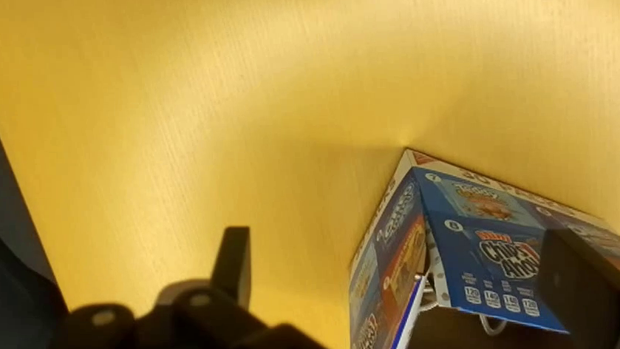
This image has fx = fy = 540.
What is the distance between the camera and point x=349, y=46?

0.516m.

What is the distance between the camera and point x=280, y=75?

0.531m.

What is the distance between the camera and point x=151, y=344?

0.109m.

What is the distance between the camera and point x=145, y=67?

0.532m.

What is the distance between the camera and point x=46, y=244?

0.624m.

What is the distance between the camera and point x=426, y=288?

0.379m.

